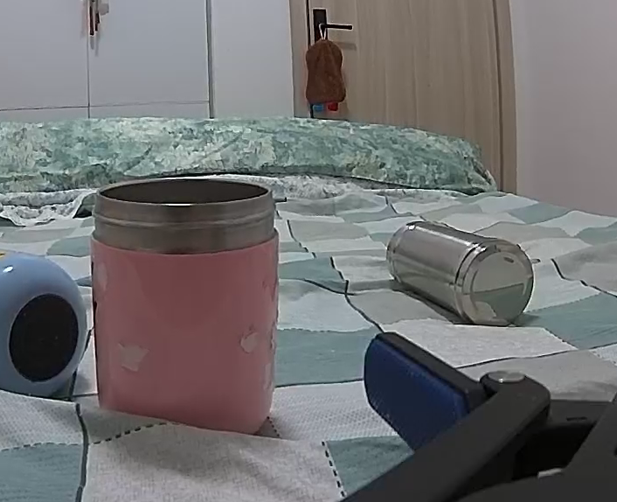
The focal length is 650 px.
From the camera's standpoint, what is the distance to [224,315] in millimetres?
265

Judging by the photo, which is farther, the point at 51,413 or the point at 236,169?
the point at 236,169

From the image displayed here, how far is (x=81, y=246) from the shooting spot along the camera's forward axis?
2.501ft

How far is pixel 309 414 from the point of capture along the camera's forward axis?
12.46 inches

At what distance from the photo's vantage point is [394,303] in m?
0.528

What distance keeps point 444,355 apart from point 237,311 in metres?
0.175

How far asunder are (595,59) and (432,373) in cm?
229.2

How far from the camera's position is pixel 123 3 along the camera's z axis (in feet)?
7.096

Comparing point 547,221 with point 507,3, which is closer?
point 547,221

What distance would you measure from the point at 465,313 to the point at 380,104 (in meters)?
2.071

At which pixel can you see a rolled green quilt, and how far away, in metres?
[75,153], 1.124 metres

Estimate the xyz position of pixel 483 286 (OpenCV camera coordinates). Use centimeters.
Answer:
(12.7, 2.7, 46.3)

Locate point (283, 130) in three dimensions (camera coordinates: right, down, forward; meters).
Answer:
(-0.045, -0.223, 1.213)

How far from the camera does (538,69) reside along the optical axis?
2.429 m

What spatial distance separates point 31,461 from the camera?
0.247 metres

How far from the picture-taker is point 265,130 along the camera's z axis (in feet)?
3.956

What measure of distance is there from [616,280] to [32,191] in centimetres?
90.9

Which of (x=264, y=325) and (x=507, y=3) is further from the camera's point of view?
(x=507, y=3)

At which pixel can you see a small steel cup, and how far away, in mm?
(464, 273), 462 mm
